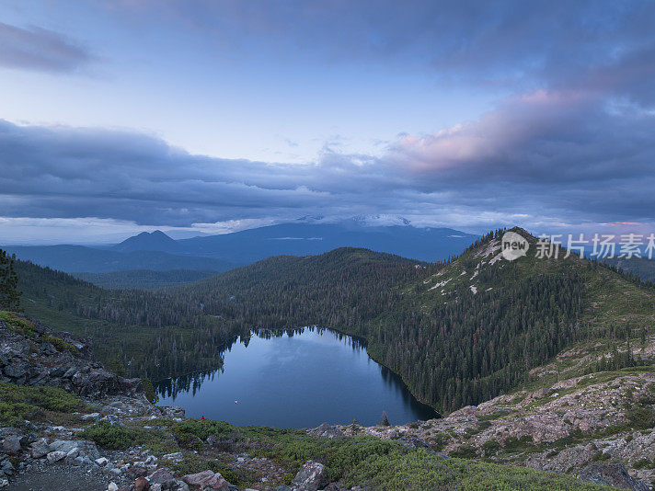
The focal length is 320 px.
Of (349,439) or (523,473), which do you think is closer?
(523,473)

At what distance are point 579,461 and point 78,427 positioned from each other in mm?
66364

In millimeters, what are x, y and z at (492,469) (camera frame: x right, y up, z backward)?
(13763, -18537, -26313)

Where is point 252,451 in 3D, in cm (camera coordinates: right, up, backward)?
(-747, -2080, -3301)

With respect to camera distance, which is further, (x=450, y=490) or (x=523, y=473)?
(x=523, y=473)

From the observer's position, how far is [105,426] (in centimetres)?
2841

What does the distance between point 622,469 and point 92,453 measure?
46237 mm

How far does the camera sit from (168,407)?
181 ft

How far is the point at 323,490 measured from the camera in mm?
24471

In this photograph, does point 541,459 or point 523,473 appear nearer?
point 523,473

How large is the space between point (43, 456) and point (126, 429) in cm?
735

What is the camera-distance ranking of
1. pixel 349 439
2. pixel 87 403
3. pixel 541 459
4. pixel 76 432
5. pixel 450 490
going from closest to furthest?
1. pixel 450 490
2. pixel 76 432
3. pixel 349 439
4. pixel 87 403
5. pixel 541 459

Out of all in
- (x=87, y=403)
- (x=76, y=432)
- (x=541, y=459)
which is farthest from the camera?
(x=541, y=459)

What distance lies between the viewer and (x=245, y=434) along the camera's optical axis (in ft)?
124

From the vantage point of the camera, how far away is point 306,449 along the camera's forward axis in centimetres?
3175

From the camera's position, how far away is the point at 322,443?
3320cm

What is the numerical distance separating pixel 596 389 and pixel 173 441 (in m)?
94.3

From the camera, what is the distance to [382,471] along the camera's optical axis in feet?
84.7

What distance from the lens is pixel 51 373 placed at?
43825 mm

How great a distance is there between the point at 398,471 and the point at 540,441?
5960 cm

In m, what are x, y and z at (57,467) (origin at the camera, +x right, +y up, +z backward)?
(-17.36, -14.34, -21.50)

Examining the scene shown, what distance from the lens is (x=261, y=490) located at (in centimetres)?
2370

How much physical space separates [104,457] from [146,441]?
4.64 m
